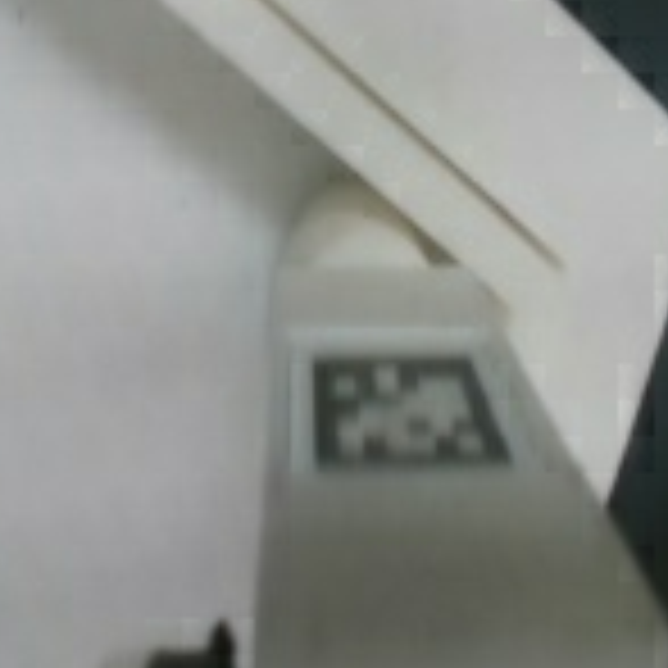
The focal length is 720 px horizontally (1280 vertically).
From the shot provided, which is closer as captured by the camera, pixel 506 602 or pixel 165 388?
pixel 506 602

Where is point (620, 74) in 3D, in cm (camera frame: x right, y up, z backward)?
(4.8, 2.5, -11.9)

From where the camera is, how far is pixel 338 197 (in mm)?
135

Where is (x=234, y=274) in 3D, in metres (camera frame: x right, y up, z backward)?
(-0.020, 0.007, -0.144)

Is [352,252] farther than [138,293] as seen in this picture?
No

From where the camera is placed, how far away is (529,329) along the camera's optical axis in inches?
4.90

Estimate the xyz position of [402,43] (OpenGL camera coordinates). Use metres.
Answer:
(0.011, 0.026, -0.114)

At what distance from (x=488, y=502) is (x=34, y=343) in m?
0.10

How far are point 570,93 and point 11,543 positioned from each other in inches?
4.65

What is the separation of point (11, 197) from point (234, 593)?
0.06m

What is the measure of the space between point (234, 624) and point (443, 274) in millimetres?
66

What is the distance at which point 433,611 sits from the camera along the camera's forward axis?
66mm

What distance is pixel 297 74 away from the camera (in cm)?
11.3

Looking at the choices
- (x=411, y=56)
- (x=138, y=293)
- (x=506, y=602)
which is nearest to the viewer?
(x=506, y=602)

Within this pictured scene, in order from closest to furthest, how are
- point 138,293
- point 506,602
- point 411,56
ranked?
point 506,602 < point 411,56 < point 138,293

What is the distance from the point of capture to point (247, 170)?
14.1 cm

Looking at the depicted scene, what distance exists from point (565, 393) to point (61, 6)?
3.91 inches

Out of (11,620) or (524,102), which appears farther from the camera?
(11,620)

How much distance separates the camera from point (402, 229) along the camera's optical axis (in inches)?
4.85

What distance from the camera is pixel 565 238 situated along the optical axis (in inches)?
4.81

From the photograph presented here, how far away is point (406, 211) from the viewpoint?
0.12 metres

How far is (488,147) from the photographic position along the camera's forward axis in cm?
11.8
